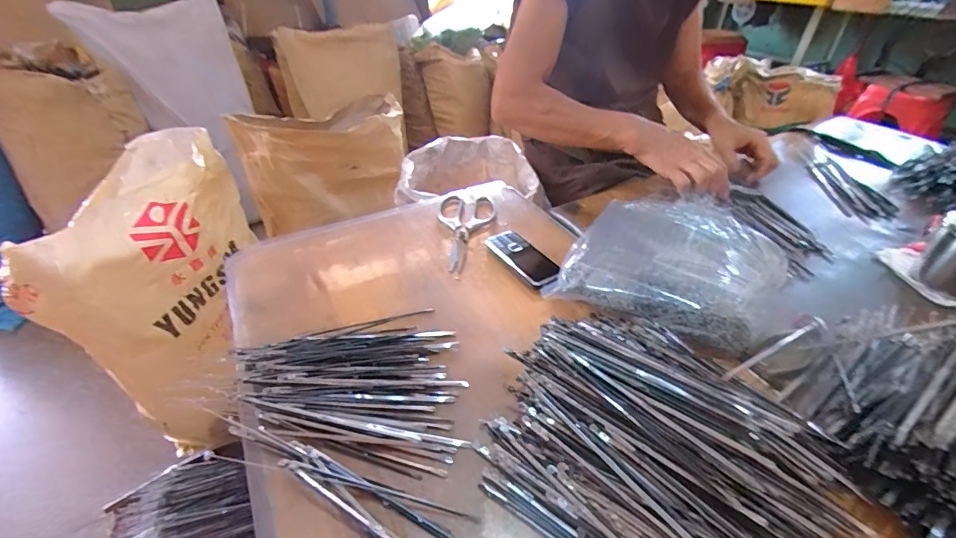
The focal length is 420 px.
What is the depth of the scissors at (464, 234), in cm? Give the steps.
Opposite edges: (492, 201), (449, 271)
Physical size parallel to the image plane: about 12.6 cm
Apparent size = sqrt((492 - 449)^2 + (271 - 201)^2) = 82 px
Distance from the camera = focal length * physical size / apparent size = 420 * 12.6 / 82 = 64.5 cm
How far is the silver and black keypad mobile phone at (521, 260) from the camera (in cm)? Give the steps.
Opposite edges: (493, 235), (552, 282)
Physical size parallel to the image plane: about 10.4 cm
Apparent size = sqrt((552 - 493)^2 + (282 - 235)^2) = 75 px
Distance from the camera = focal length * physical size / apparent size = 420 * 10.4 / 75 = 58.2 cm
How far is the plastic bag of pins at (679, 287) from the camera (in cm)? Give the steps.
Opposite edges: (581, 236), (775, 296)
Physical size parallel to the image plane: about 25.8 cm
Apparent size = sqrt((775 - 581)^2 + (296 - 236)^2) = 203 px
Distance from the camera = focal length * physical size / apparent size = 420 * 25.8 / 203 = 53.4 cm
